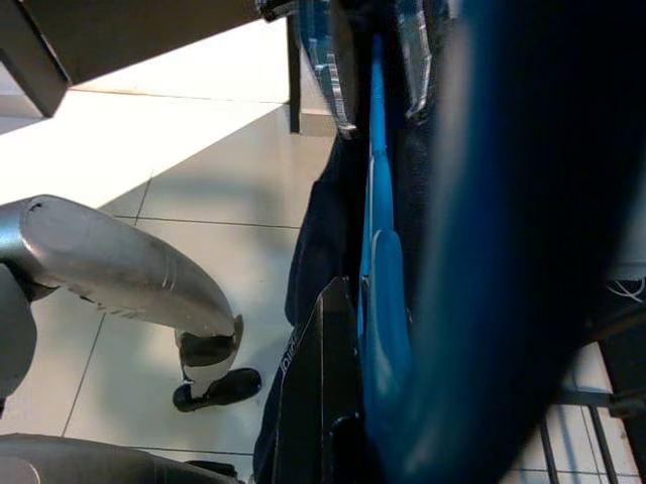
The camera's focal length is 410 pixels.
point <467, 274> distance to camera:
68 mm
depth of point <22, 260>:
347 mm
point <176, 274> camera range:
477 mm
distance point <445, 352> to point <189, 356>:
613 mm
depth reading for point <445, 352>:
67 mm
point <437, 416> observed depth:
65 mm
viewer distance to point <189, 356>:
614 mm
